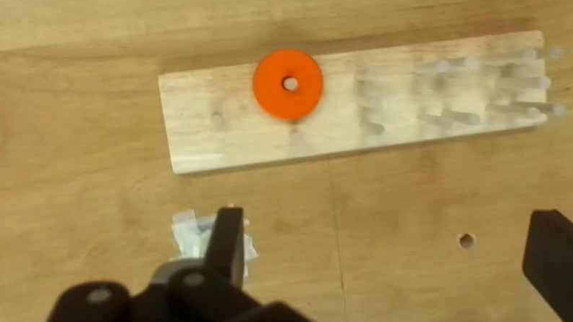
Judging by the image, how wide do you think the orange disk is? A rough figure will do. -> 0.04 m
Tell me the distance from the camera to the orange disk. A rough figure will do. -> 0.28 m
